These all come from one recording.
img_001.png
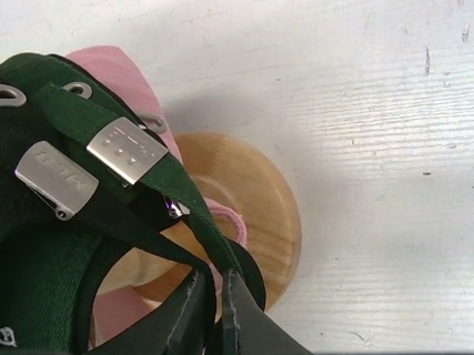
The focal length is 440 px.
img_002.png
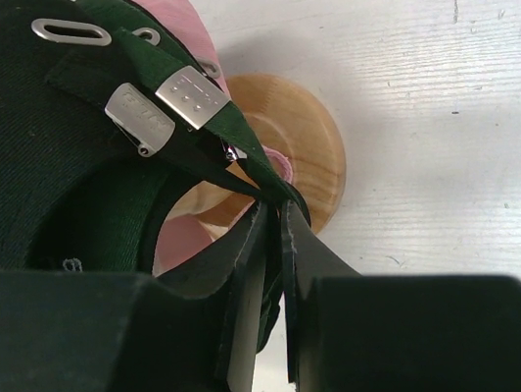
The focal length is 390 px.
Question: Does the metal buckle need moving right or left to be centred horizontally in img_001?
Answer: Right.

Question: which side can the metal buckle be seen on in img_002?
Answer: Left.

